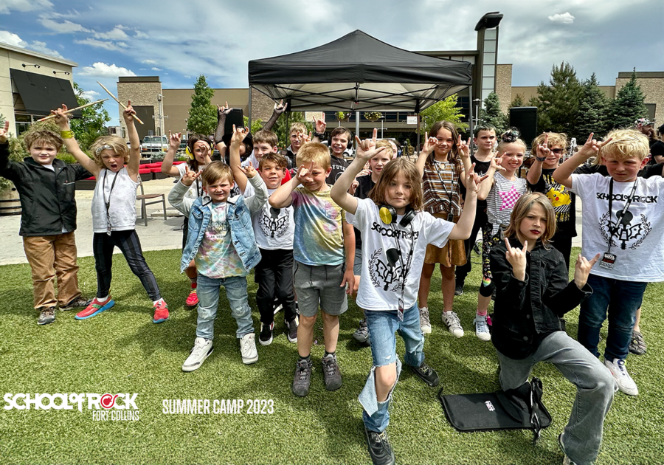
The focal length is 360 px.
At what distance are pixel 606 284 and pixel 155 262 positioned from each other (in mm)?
5685

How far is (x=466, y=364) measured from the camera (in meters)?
2.94

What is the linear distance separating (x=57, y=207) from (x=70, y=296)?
1.00 m

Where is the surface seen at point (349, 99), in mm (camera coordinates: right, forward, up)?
(404, 8289, 3102)

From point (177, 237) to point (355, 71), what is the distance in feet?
15.6

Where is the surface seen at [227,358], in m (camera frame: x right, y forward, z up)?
(-0.89, 3.04, -1.07)

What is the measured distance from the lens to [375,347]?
2.10 meters

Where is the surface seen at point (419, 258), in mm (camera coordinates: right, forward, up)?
(553, 2250, -166)

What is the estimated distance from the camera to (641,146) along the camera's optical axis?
2387 mm

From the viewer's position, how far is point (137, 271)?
3.78m

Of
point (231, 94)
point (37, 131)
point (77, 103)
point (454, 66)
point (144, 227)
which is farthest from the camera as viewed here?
point (231, 94)

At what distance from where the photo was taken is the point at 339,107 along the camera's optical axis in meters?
8.99

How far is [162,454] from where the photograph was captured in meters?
2.05

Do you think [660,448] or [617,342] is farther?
[617,342]

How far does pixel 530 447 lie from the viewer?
6.82 ft

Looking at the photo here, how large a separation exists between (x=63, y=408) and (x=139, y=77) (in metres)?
75.6

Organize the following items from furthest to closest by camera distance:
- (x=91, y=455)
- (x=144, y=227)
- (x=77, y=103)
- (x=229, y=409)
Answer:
(x=77, y=103)
(x=144, y=227)
(x=229, y=409)
(x=91, y=455)

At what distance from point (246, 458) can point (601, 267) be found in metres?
2.68

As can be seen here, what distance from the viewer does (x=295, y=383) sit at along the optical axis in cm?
262

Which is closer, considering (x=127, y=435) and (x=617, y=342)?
(x=127, y=435)

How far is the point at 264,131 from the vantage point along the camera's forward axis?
4219 millimetres

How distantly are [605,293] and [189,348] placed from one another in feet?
11.0

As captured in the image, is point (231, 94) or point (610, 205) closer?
point (610, 205)
